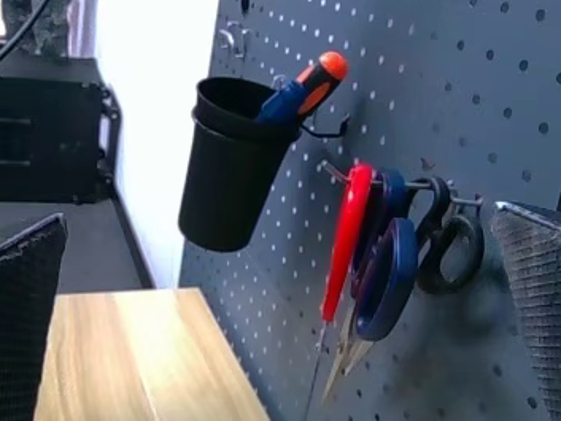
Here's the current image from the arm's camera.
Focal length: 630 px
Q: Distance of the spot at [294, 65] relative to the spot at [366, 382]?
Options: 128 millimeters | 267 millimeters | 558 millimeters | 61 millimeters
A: 267 millimeters
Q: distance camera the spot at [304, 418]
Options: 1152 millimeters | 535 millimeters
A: 535 millimeters
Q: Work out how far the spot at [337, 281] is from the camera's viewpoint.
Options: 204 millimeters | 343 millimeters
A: 343 millimeters
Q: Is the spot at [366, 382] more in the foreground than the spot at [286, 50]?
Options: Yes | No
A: Yes
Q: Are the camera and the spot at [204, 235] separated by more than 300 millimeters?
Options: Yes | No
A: Yes
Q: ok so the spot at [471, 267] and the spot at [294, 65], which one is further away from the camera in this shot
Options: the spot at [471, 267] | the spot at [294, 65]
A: the spot at [294, 65]
